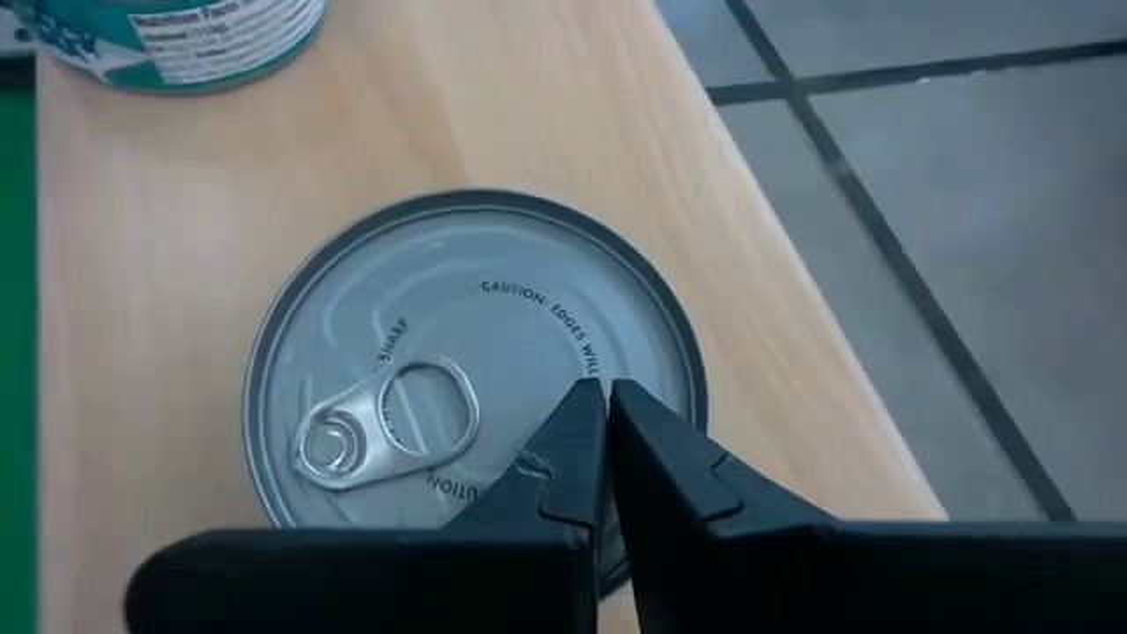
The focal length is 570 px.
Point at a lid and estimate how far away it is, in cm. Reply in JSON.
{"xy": [476, 300], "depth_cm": 13.3}
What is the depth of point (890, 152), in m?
1.61
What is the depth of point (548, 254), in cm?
13.8
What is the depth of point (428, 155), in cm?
16.4
